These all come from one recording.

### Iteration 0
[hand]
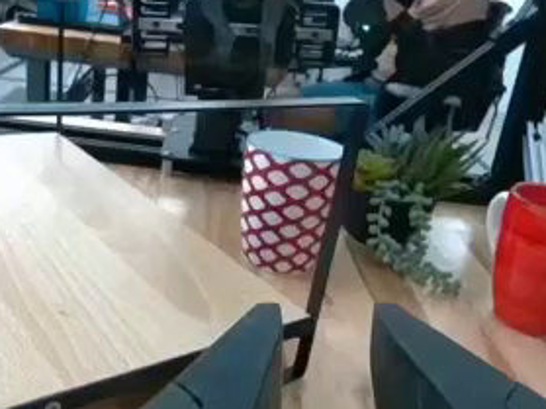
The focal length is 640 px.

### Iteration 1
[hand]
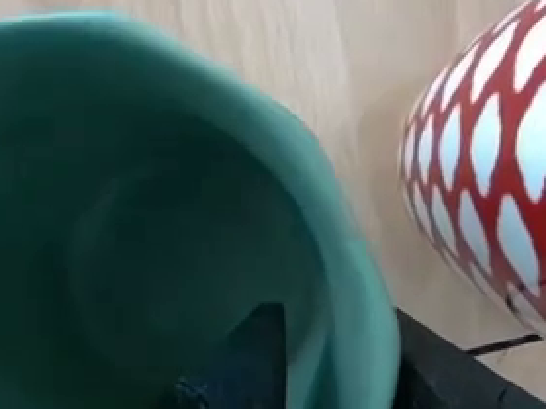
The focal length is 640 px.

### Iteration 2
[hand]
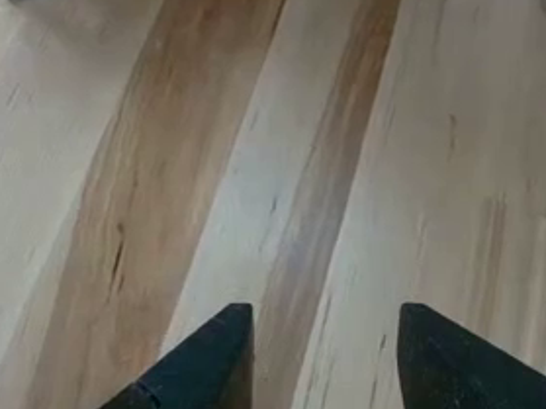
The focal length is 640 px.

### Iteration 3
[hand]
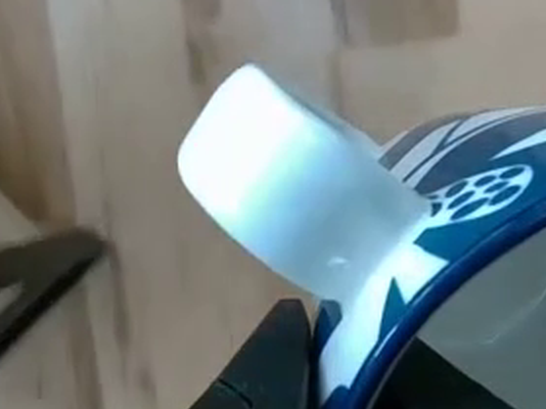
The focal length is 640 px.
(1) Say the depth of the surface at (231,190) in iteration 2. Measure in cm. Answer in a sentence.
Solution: The depth at the surface at (231,190) in iteration 2 is 21.8 cm.
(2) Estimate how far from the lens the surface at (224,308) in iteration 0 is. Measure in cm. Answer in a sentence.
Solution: The photo places the surface at (224,308) in iteration 0 at a depth of 38.5 cm.
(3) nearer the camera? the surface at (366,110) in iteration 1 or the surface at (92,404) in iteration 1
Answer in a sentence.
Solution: Comparing how far the surface at (366,110) in iteration 1 and the surface at (92,404) in iteration 1 are from the camera, the nearer is the surface at (92,404) in iteration 1.
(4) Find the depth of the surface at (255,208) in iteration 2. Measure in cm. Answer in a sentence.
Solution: The camera sees the surface at (255,208) in iteration 2 at a depth of 21.7 cm.
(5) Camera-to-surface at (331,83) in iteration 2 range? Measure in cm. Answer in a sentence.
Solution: The photo places the surface at (331,83) in iteration 2 at a depth of 23.9 cm.
